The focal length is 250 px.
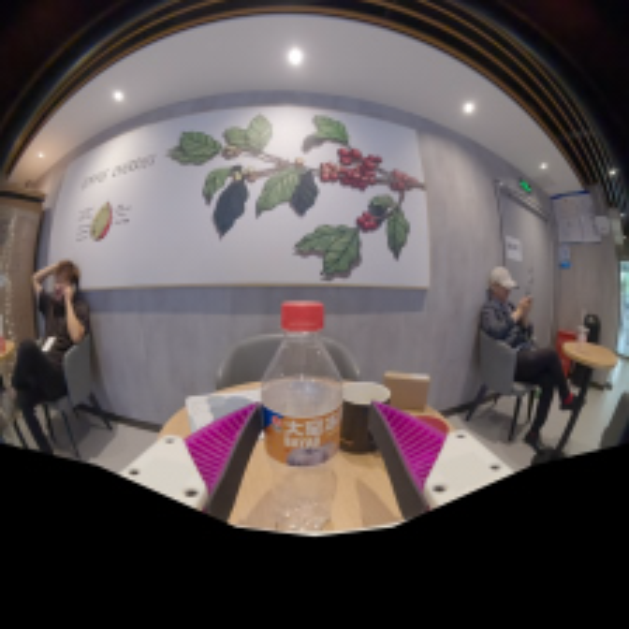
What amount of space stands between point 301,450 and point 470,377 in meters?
2.04

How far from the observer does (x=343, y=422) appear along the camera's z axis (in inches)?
14.02

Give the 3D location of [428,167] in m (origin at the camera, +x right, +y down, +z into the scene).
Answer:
(0.825, -1.060, 1.407)

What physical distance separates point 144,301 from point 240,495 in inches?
53.87

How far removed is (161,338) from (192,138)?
1.25 m

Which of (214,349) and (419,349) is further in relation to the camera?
(419,349)

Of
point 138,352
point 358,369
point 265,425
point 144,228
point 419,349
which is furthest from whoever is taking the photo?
point 419,349

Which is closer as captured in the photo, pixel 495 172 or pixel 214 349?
pixel 214 349

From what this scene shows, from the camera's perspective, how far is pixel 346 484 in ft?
0.90

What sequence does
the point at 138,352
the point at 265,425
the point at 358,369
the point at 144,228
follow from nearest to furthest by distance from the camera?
the point at 265,425 → the point at 358,369 → the point at 144,228 → the point at 138,352

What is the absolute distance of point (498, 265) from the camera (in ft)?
5.31

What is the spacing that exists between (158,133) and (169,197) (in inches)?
23.10

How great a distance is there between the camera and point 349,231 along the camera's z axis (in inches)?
52.39

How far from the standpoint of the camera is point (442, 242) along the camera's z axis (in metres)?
1.48

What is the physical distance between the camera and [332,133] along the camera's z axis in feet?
4.05

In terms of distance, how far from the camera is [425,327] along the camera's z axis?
5.000 feet

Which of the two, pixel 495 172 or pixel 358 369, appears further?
pixel 495 172

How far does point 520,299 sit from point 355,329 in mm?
1821

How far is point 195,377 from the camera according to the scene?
132.1 centimetres

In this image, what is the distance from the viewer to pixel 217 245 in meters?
1.22

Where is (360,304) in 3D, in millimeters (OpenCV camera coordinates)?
(270, -50, 1416)

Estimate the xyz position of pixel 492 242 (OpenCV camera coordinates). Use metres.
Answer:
(1.488, -0.587, 1.582)

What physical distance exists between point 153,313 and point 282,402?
1419 millimetres
